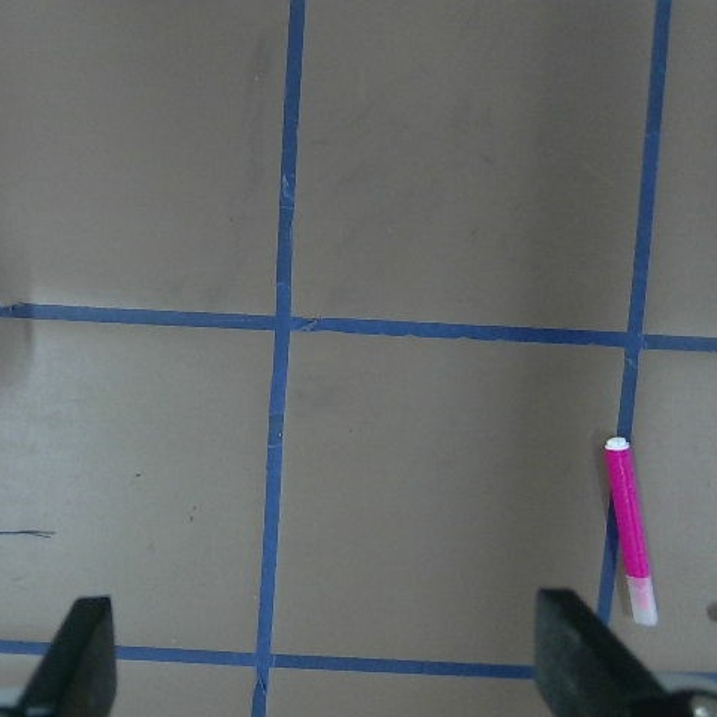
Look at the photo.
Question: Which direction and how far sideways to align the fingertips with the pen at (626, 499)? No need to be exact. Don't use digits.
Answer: Right by two hundred thirty millimetres.

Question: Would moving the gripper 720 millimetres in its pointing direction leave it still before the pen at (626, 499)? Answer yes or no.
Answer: No.

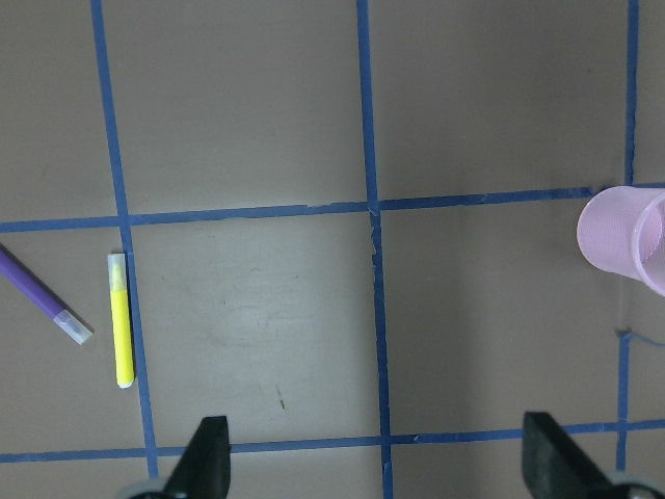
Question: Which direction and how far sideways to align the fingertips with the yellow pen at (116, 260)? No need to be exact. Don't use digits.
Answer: Left by two hundred twenty-three millimetres.

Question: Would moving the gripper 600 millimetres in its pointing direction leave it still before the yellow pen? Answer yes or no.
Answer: No.

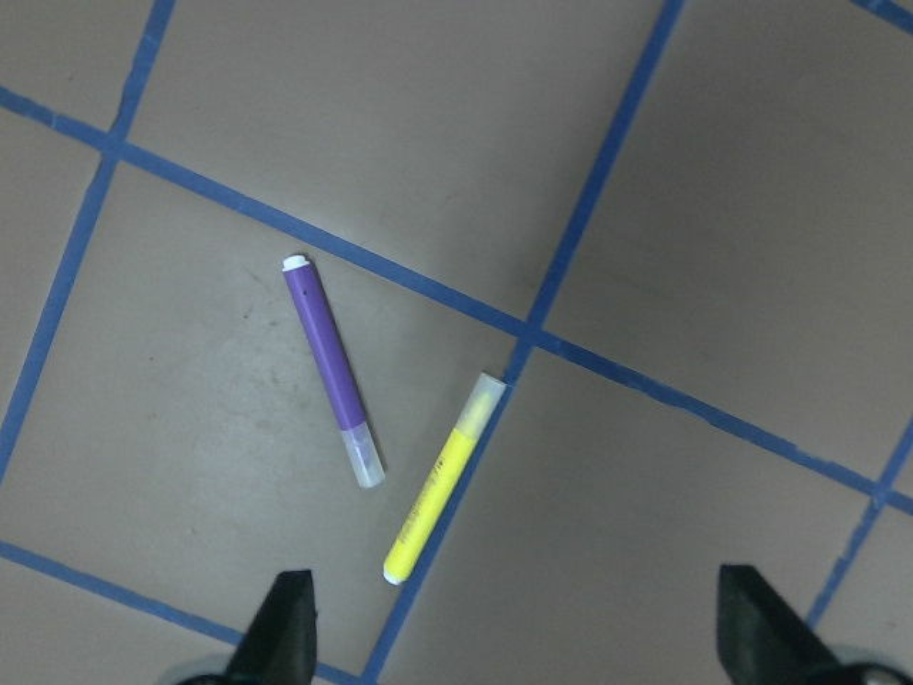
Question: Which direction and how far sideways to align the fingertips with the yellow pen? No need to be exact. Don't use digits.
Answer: Left by fifteen millimetres.

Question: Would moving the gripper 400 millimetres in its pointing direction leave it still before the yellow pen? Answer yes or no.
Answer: No.

